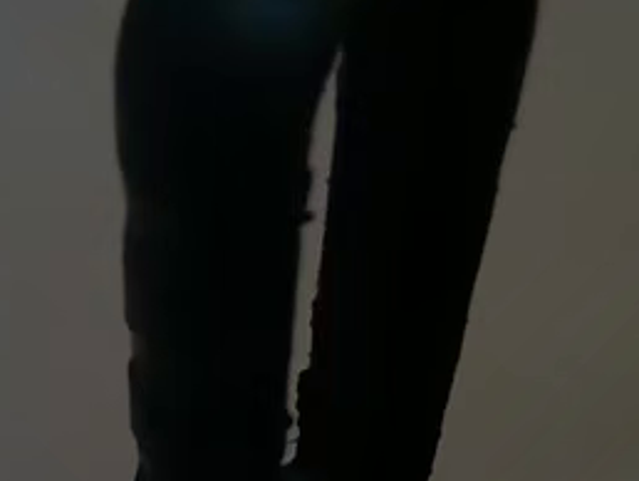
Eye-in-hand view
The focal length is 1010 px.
distance camera to the surface at (179, 363)	0.058 m
viewer distance to the surface at (149, 397)	0.060 m
the surface at (291, 286) camera depth	0.058 m
